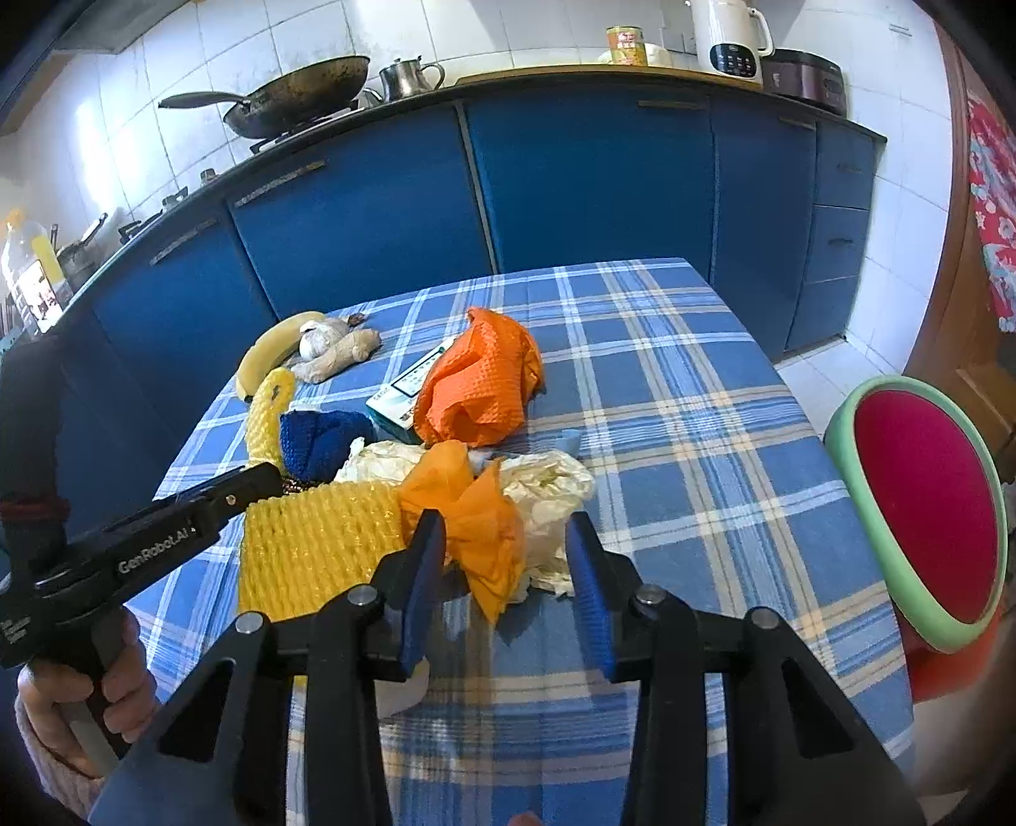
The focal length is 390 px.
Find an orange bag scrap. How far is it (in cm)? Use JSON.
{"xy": [474, 397], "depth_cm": 19.5}
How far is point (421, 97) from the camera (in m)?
0.399
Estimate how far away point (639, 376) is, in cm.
25.5
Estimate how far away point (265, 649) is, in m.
0.058
